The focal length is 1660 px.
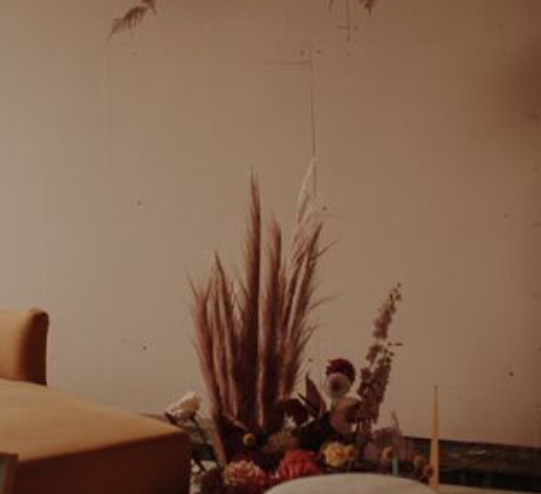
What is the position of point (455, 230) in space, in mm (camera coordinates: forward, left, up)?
(5093, -561, 51)

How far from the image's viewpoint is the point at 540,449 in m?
5.06

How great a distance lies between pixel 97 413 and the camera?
3926mm

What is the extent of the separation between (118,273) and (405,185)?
1068 millimetres

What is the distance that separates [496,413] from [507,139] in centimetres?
84

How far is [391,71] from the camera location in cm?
511

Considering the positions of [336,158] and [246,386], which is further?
[336,158]

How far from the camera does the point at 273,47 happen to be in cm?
526

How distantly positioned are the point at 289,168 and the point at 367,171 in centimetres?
26

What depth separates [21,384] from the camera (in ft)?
14.1

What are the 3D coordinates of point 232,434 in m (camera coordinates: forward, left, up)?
(4.06, 0.09, -0.45)

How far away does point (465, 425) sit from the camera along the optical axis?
203 inches

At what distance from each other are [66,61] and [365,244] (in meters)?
1.21

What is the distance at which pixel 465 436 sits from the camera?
5174 millimetres

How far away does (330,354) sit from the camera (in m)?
5.29

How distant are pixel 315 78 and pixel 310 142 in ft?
0.67

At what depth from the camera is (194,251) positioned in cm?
547

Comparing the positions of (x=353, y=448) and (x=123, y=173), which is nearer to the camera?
(x=353, y=448)

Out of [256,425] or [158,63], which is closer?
[256,425]

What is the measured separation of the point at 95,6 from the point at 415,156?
1216 millimetres

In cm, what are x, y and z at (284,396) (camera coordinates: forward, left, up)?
(408, -3, -36)
